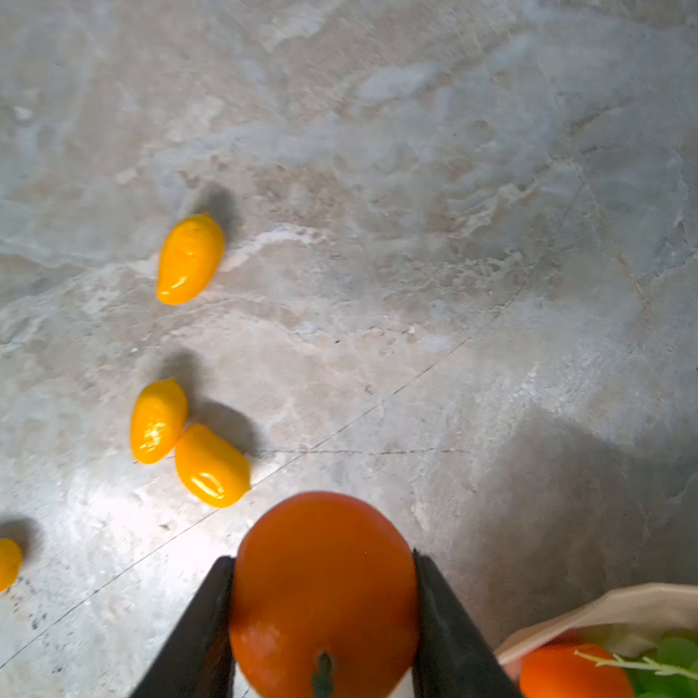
The lateral correction needed for the kumquats located at (189, 259) is to the left.
Seen from the camera, the kumquats located at (189, 259) lies at a depth of 166 mm.
The sideways correction needed to align the end effector with the tangerine located at (323, 584) is 1 mm right.
The gripper, to aim squarely at the kumquats located at (189, 259), must move in the image up.
